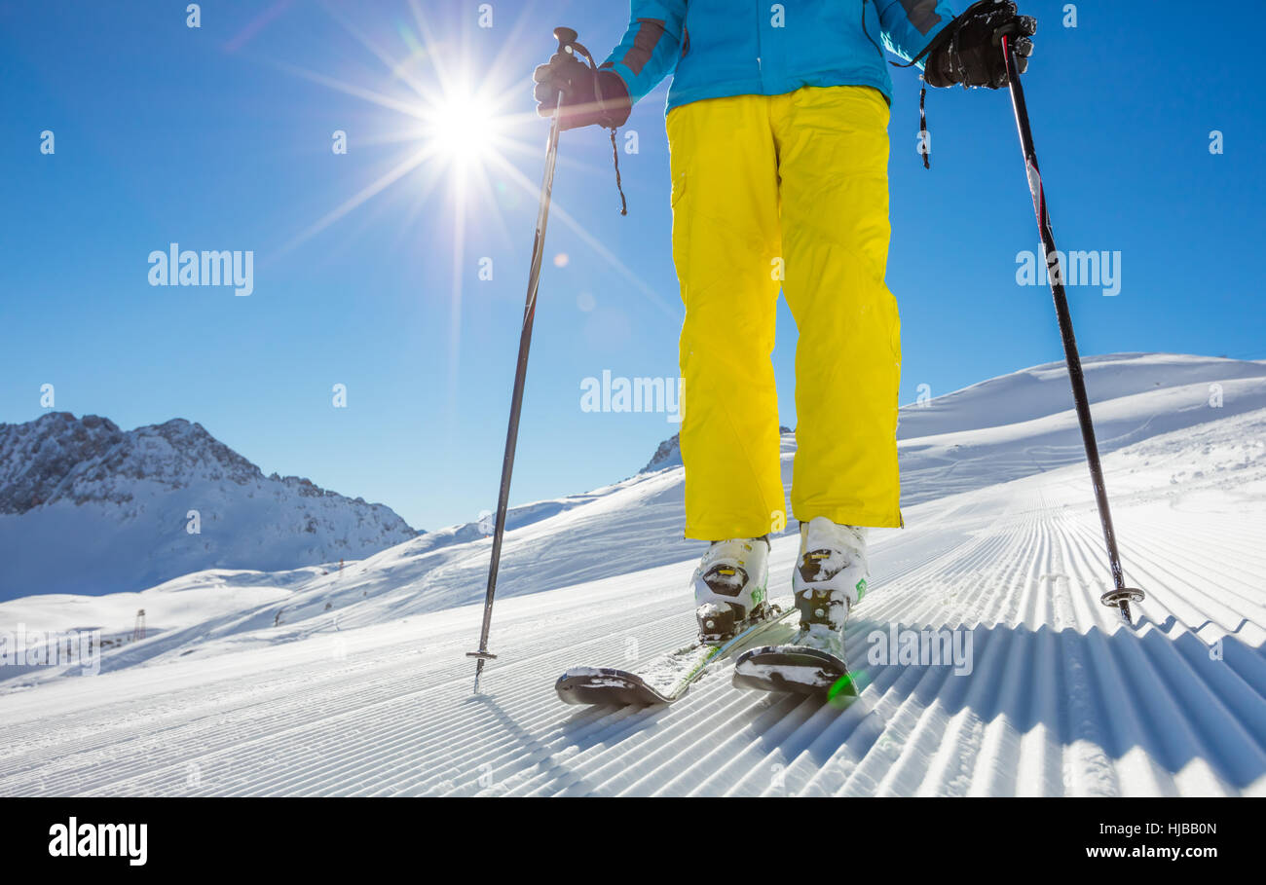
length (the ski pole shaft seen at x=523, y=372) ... 1.3 m
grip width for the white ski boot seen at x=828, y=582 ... 0.1 m
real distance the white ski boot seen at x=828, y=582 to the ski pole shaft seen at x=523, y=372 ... 0.7 m
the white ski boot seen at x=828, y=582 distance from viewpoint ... 1.1 m
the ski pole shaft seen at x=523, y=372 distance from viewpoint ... 1.5 m
